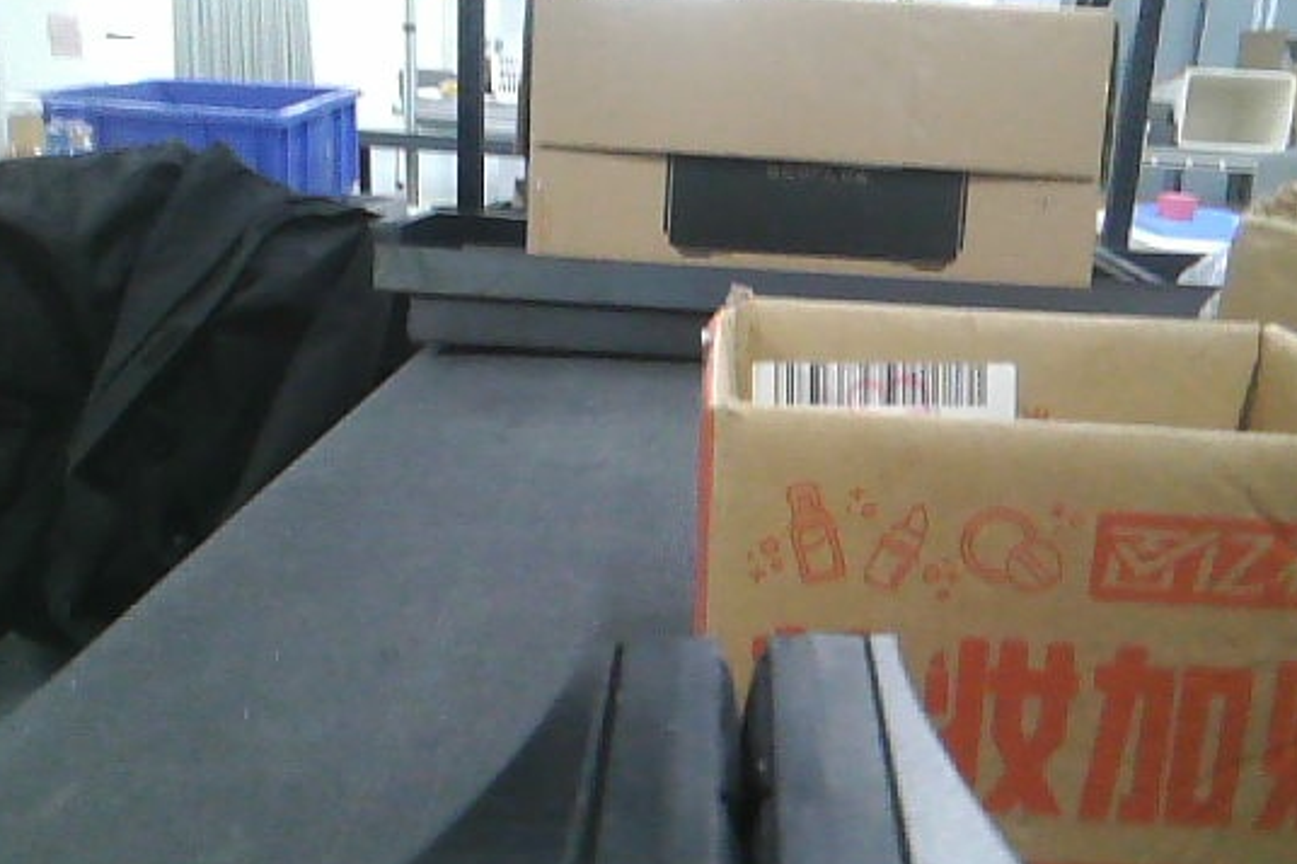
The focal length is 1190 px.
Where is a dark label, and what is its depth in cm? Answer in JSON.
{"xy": [816, 211], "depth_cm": 95.6}
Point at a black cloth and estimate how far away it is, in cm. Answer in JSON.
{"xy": [141, 378], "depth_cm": 113.2}
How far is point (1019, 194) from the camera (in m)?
0.938
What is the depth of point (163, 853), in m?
0.373
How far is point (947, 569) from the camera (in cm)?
30.4
